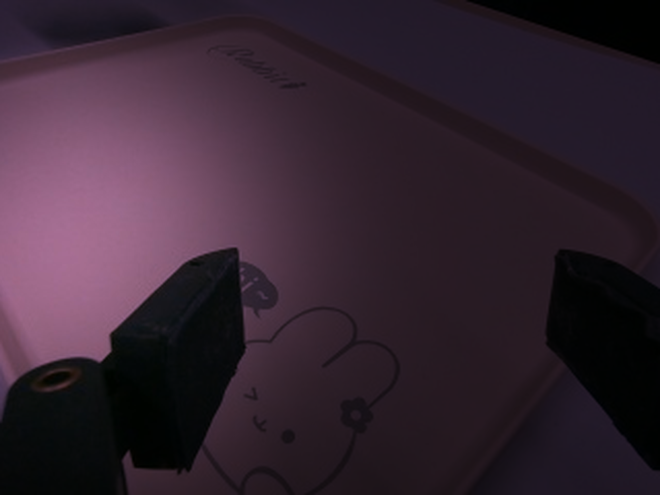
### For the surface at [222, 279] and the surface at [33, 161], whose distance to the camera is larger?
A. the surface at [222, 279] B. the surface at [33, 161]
B.

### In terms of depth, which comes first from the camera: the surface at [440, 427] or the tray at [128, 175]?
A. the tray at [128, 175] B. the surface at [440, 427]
B.

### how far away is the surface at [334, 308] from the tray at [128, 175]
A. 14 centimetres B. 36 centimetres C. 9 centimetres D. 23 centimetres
A.

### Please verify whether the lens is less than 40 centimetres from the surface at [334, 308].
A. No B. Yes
B.

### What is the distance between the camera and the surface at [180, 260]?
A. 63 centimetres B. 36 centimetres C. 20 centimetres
C.

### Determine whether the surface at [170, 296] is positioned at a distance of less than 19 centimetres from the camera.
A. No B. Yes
B.

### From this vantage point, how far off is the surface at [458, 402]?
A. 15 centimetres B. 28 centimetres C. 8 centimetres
A.

